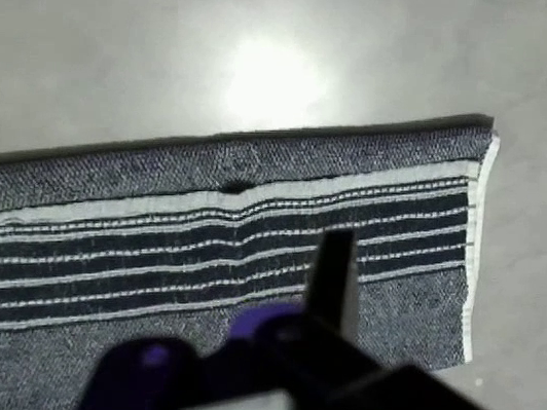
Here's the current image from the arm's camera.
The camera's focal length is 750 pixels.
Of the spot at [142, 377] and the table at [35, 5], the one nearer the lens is the spot at [142, 377].
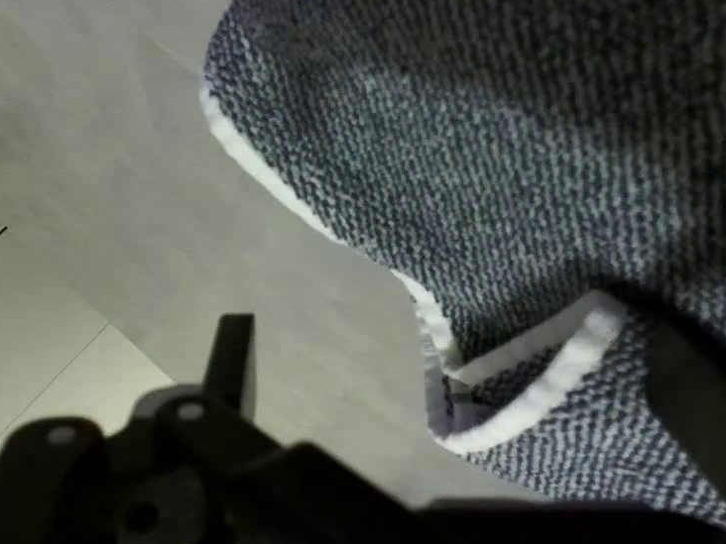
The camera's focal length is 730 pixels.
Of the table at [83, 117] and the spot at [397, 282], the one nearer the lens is the spot at [397, 282].
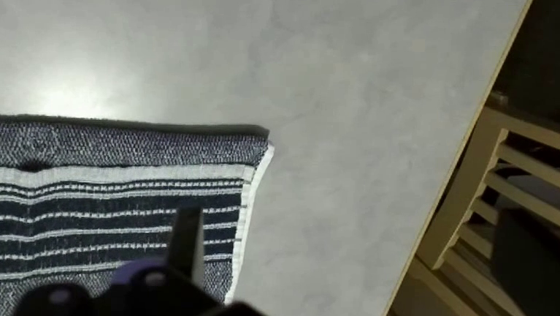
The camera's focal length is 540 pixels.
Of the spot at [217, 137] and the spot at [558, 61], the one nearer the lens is the spot at [217, 137].
